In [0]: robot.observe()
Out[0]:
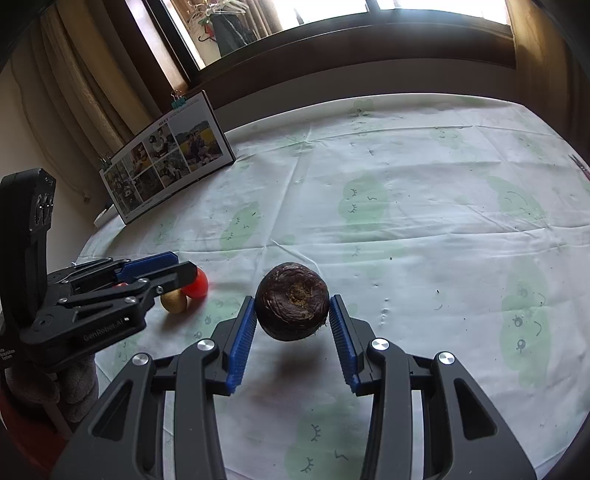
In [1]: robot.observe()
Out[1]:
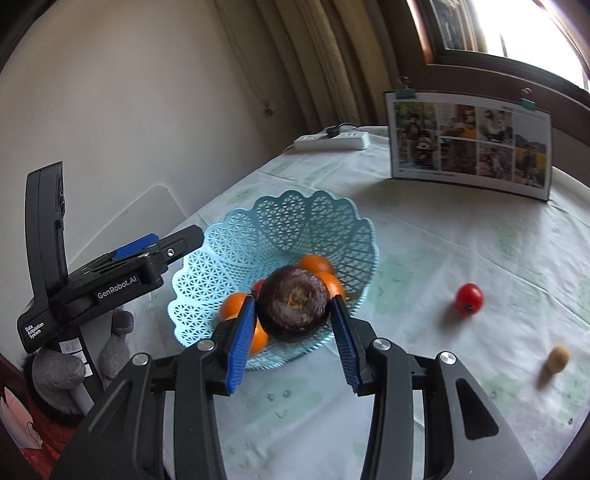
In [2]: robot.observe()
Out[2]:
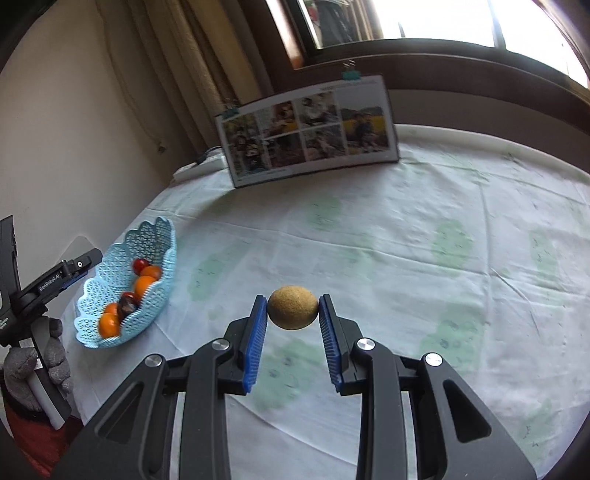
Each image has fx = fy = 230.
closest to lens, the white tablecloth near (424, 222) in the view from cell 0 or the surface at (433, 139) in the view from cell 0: the white tablecloth near (424, 222) in the view from cell 0
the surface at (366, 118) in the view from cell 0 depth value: 0.30 meters
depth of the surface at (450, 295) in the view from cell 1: 0.17 meters
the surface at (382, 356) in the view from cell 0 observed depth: 0.07 meters
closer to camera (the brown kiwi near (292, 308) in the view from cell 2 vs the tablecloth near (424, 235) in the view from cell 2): the brown kiwi
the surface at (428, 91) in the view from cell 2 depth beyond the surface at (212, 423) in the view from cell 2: 0.41 meters
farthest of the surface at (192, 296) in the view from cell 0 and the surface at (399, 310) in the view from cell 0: the surface at (192, 296) in the view from cell 0
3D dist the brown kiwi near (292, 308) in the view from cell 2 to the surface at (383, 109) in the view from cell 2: 0.32 meters
